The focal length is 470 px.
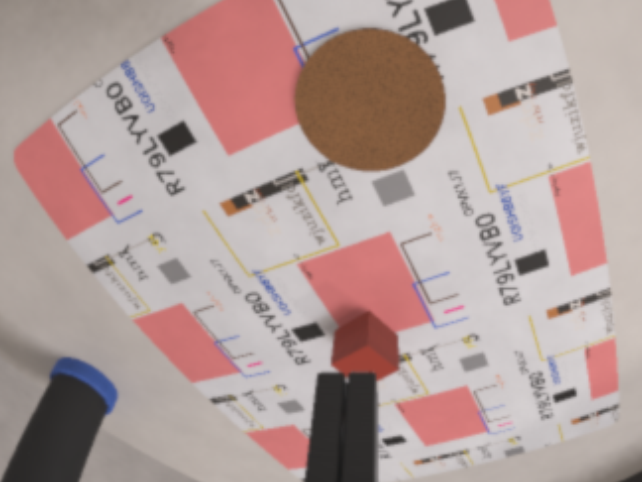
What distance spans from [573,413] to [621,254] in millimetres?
229

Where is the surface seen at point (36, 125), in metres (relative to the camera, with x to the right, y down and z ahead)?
(-0.234, -0.089, 0.324)

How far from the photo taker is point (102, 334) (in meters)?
0.458

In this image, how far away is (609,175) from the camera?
11.31 inches

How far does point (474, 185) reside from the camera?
306mm

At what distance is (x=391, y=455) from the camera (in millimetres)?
523

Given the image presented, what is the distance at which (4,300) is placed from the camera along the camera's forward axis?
1.503 feet

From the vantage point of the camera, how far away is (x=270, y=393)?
0.470 m

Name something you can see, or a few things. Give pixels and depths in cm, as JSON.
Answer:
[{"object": "cube", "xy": [365, 348], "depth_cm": 35.4}, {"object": "coaster", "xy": [369, 100], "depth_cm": 27.8}]

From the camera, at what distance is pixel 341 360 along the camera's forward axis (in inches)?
14.38

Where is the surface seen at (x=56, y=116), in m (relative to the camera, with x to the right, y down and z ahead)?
(-0.209, -0.093, 0.315)

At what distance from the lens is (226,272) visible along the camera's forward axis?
1.244 feet
